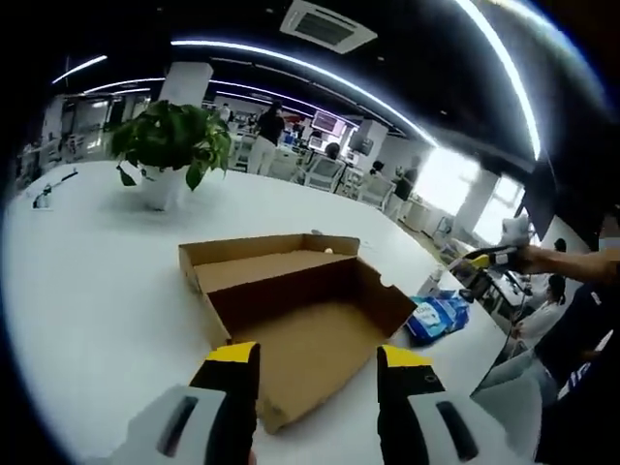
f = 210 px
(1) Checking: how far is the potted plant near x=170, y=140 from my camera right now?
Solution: 0.30m.
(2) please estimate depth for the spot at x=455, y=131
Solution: 3.17m.
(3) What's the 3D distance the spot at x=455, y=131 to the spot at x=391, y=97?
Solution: 1.61m.
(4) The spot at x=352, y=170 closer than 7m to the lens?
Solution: Yes.
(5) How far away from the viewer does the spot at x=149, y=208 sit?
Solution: 0.41m.
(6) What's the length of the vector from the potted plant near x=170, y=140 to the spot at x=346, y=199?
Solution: 1.05m.
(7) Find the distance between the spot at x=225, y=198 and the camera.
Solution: 0.63m.
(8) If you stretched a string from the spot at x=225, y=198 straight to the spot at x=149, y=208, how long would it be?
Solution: 0.27m.
